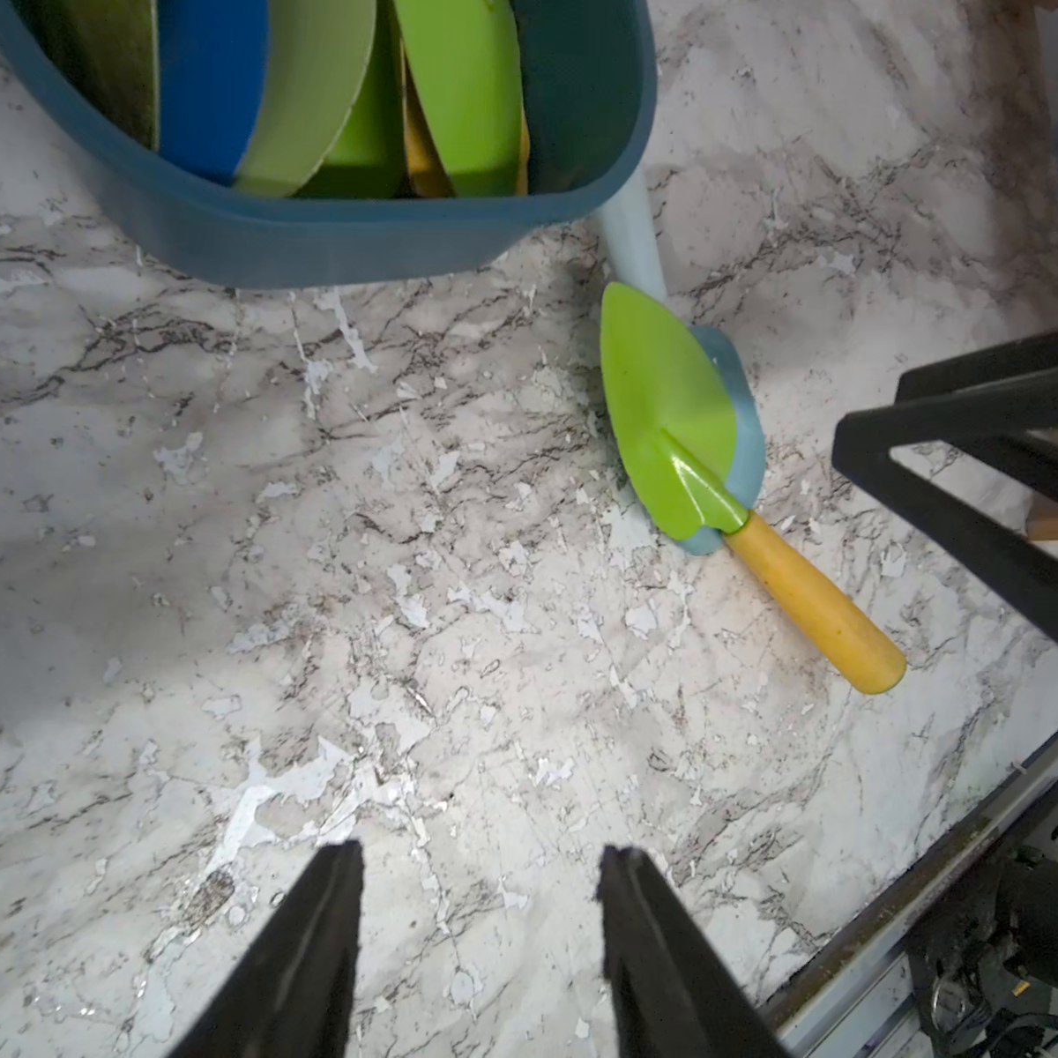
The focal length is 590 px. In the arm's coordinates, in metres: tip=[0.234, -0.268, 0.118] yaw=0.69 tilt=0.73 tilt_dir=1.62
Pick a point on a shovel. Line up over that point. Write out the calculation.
Shovel: at (679, 402)
Going straight down, the gripper lands at: (319, 738)
Gap right in the image ≈ 0.124 m
Gap up in the image ≈ 0.110 m
Image right, in the arm's axes = (cos(yaw), sin(yaw)) = (cos(0.69), sin(0.69)) = (0.771, 0.637)
Image up, in the arm's axes = (-sin(yaw), cos(yaw)) = (-0.637, 0.771)
Move = gap right × image right + gap up × image up = 0.124 × (0.771, 0.637) + 0.110 × (-0.637, 0.771) = (0.026, 0.164) m
Goal = tip + move = (0.234, -0.268) + (0.026, 0.164) = (0.260, -0.104) m
Distance to move = √(0.026² + 0.164²) = 0.166 m
Already lined up (within 0.02 m)? 0.166 ≥ 0.02, so no
